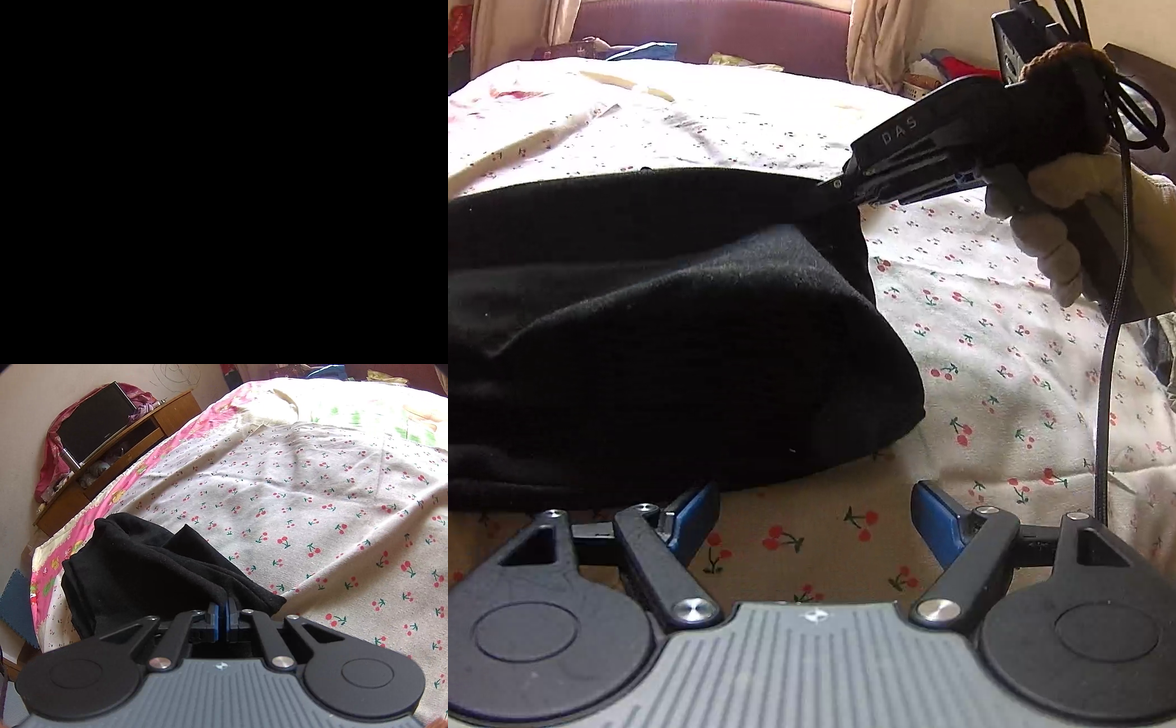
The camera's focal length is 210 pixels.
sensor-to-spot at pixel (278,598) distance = 0.166 meters
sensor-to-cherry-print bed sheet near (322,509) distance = 0.224 meters
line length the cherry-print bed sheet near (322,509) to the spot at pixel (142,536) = 0.250 meters
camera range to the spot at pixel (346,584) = 0.158 meters
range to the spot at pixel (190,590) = 0.162 meters
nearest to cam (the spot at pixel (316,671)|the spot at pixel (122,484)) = the spot at pixel (316,671)
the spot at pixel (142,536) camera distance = 0.296 meters
